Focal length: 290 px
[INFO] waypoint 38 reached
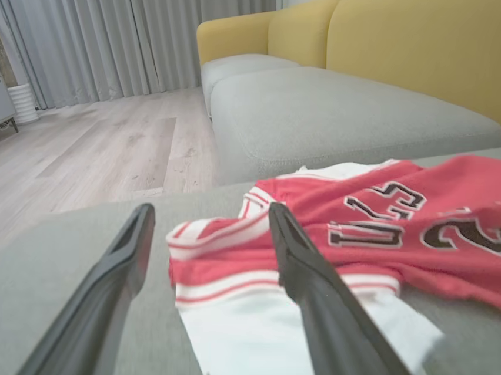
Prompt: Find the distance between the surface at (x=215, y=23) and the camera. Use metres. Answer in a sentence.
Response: Its depth is about 2.50 m.

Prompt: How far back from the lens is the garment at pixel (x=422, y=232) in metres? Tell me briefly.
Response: Close to 0.25 m.

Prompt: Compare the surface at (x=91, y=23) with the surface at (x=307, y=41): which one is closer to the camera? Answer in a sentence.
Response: The surface at (x=307, y=41) is the nearer one.

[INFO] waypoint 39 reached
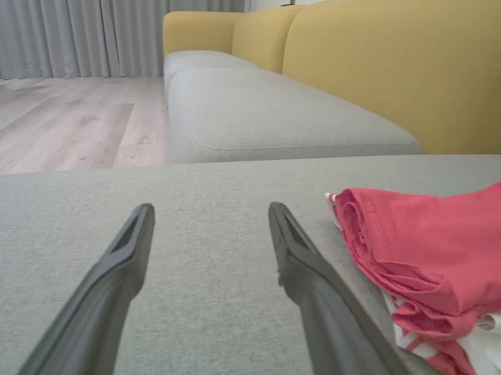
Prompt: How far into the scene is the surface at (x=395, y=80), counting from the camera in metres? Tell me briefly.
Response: 0.84 m or so.

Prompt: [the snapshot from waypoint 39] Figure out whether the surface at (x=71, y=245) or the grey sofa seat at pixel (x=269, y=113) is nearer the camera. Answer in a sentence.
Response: The nearer one is the surface at (x=71, y=245).

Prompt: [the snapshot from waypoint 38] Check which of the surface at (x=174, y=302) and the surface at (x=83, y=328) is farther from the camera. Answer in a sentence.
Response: The farther one is the surface at (x=174, y=302).

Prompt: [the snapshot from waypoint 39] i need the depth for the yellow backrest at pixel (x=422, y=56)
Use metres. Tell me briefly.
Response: Depth: 0.76 m.

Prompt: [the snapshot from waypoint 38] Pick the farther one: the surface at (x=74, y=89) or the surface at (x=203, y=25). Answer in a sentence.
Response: The surface at (x=74, y=89) is further away.

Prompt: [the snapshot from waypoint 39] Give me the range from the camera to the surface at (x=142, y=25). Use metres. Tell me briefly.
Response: Estimated at 3.01 m.

